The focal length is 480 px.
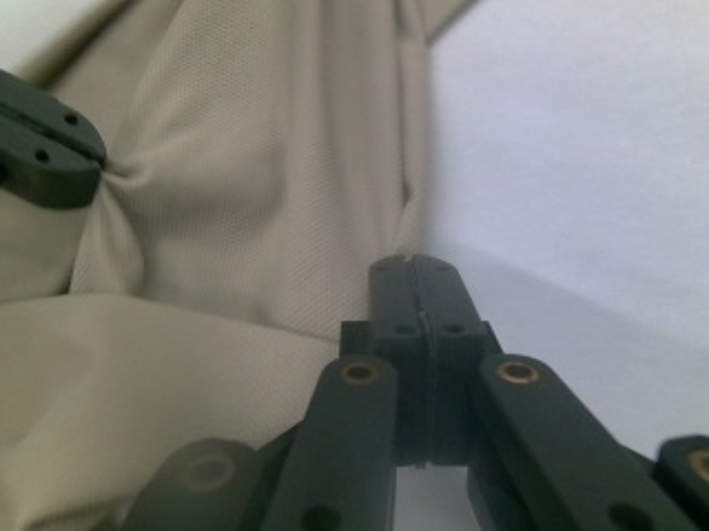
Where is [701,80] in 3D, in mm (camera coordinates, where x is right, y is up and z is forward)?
(94, 50, 127)

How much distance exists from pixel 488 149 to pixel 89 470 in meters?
0.122

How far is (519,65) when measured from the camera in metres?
0.143

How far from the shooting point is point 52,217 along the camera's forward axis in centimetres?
16.4

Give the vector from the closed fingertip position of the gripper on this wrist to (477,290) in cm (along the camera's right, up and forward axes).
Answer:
(2.0, 0.0, 1.1)

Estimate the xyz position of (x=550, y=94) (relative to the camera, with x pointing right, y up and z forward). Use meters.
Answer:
(0.056, 0.049, 0.137)

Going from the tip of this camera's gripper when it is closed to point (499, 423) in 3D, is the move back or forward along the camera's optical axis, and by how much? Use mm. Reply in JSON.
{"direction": "back", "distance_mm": 52}

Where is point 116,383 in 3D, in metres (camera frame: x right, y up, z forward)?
(-0.048, -0.024, 0.099)

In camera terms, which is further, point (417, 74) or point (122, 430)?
point (417, 74)

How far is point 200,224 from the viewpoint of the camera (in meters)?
0.129

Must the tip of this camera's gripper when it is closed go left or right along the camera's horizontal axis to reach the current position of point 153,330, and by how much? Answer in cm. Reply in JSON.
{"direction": "left", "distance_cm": 5.4}

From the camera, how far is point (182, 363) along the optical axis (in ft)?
0.329

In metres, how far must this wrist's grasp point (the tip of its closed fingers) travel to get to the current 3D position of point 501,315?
0.027

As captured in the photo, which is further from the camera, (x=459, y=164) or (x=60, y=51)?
(x=60, y=51)

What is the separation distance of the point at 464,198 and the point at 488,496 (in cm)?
8.4

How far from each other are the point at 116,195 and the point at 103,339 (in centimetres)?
4.8

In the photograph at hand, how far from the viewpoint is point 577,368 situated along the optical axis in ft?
0.364

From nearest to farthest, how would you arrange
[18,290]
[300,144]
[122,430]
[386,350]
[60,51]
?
[386,350], [122,430], [300,144], [18,290], [60,51]

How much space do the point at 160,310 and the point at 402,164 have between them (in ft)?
0.220

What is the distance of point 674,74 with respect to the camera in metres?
0.130

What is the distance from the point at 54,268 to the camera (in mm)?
155

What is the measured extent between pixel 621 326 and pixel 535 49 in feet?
0.282

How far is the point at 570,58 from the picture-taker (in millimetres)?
139

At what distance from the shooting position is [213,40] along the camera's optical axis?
0.151m

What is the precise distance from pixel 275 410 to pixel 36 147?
0.101 metres

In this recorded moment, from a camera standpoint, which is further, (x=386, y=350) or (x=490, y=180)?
(x=490, y=180)

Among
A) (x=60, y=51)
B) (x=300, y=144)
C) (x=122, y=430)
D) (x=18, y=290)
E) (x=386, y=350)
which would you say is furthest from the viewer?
(x=60, y=51)
